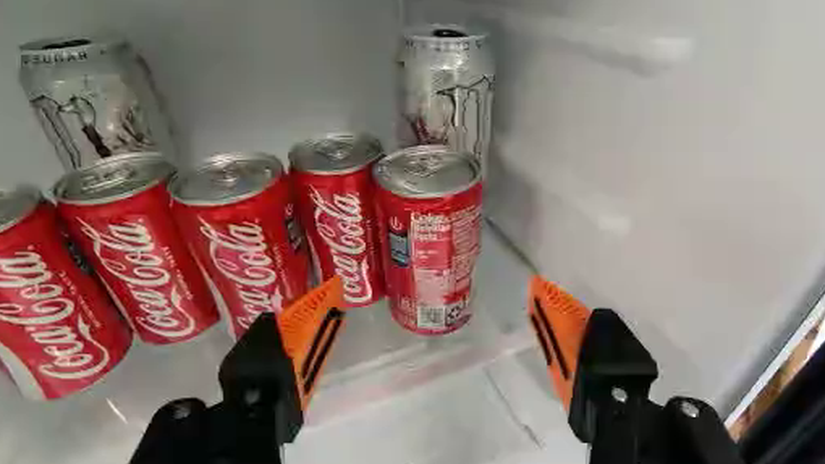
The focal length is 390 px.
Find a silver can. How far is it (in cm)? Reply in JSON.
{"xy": [99, 110], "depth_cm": 21.9}
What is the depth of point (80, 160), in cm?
22.9
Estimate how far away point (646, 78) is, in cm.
16.8
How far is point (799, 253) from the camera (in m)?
0.133
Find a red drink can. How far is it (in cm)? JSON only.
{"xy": [429, 186], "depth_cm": 18.9}
